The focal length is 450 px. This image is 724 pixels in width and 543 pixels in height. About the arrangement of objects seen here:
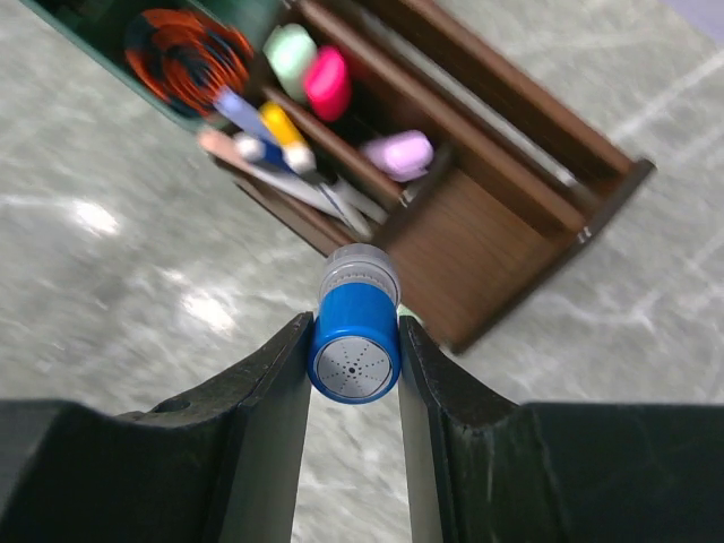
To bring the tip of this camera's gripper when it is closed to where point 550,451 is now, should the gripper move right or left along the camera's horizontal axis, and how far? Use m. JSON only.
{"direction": "right", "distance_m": 0.018}

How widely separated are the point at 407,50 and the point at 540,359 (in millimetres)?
242

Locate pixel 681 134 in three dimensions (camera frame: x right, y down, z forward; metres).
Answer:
(0.236, -0.102, 0.334)

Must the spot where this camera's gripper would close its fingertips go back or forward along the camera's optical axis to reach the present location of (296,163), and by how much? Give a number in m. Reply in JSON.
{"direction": "forward", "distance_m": 0.077}

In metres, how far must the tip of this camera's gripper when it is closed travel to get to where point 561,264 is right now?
0.116

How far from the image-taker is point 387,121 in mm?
252

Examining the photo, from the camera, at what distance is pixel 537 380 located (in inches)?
13.59

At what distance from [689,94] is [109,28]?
0.415 meters

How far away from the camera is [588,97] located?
0.335 metres

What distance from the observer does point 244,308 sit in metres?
0.349

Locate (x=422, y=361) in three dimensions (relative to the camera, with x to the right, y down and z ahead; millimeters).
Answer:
(12, 22, 106)

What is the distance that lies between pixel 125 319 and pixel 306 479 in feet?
1.140

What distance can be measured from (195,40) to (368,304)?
0.248m

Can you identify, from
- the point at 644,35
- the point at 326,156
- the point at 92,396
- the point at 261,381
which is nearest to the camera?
the point at 261,381

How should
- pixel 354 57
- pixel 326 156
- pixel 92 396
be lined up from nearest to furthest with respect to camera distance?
1. pixel 354 57
2. pixel 326 156
3. pixel 92 396

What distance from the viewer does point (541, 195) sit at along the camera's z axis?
210 millimetres

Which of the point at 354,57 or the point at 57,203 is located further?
the point at 57,203

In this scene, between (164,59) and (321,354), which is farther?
(164,59)

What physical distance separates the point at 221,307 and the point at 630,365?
0.323m

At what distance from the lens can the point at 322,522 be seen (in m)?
0.079

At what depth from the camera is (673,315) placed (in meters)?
0.340

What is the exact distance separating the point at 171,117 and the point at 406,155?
0.486ft

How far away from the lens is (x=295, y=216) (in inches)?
12.76

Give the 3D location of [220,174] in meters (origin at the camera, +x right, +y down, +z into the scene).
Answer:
(-0.117, -0.073, 0.345)

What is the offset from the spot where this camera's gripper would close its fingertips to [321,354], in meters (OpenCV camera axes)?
(-0.006, 0.002, -0.044)

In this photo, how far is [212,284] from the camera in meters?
0.349
